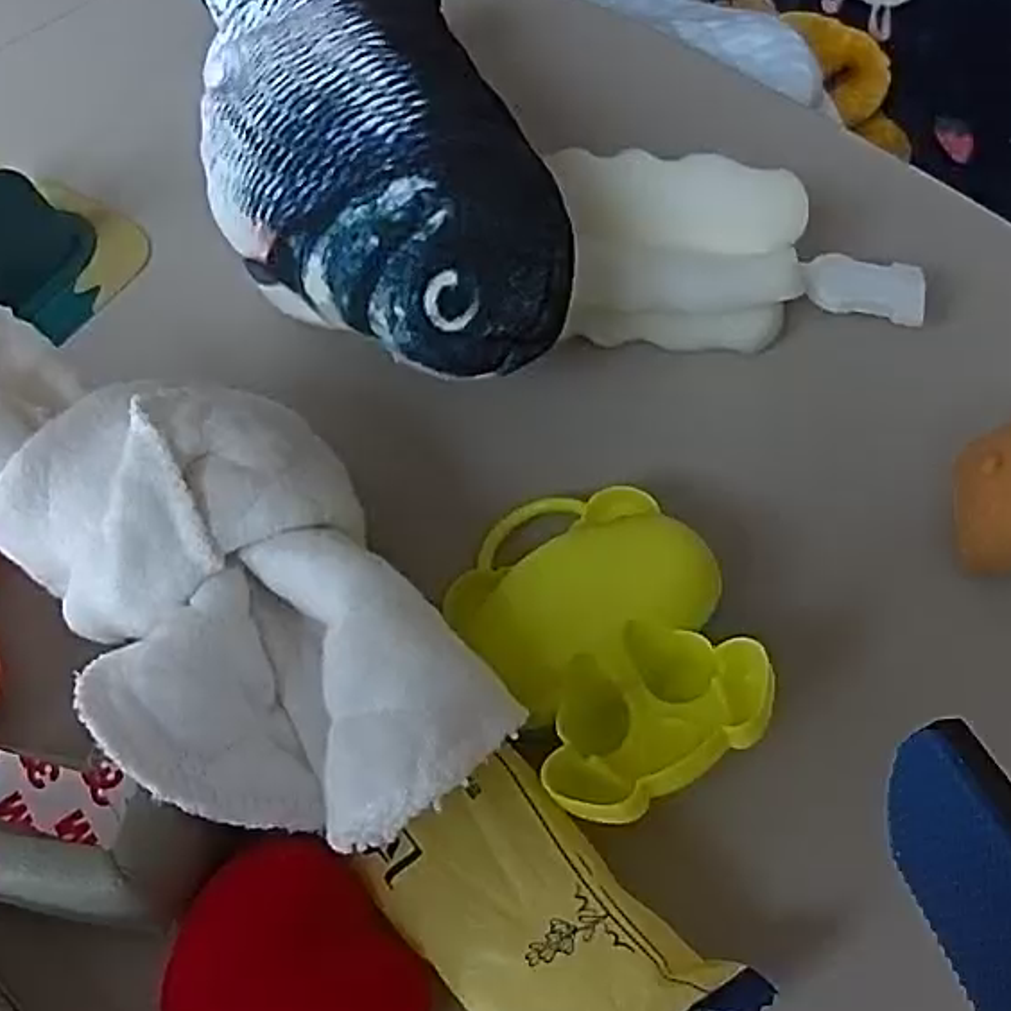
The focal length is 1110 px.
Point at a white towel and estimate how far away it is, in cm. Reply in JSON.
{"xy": [280, 682], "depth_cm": 19.5}
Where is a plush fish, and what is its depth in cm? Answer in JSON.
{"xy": [380, 187], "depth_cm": 24.0}
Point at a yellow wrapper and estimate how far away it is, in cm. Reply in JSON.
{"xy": [599, 1004], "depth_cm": 16.6}
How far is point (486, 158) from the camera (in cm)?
23.7
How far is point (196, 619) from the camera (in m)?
0.20
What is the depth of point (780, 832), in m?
0.20
